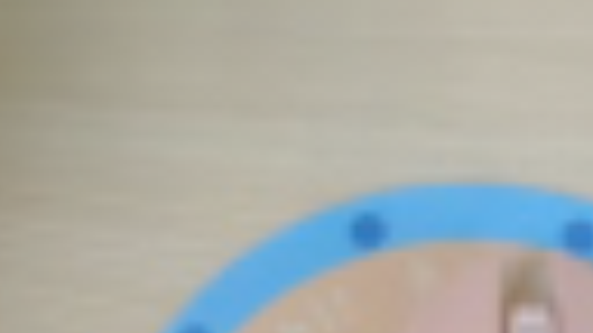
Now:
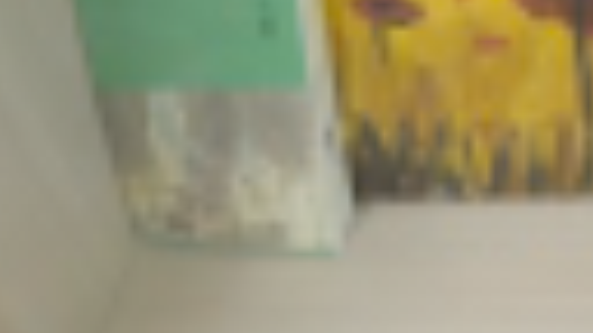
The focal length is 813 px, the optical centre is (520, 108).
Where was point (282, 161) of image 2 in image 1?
out of view
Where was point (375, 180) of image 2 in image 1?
out of view
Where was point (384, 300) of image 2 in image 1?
out of view
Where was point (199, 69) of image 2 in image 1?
out of view
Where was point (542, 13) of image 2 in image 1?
out of view
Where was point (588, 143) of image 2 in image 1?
out of view
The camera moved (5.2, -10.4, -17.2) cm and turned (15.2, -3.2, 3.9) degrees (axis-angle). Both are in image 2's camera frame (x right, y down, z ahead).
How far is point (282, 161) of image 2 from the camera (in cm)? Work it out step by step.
In image 1: out of view, so can't triangulate
Estimated depth ≈ 52.0 cm
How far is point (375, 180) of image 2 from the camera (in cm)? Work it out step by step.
In image 1: out of view, so can't triangulate
Estimated depth ≈ 57.3 cm
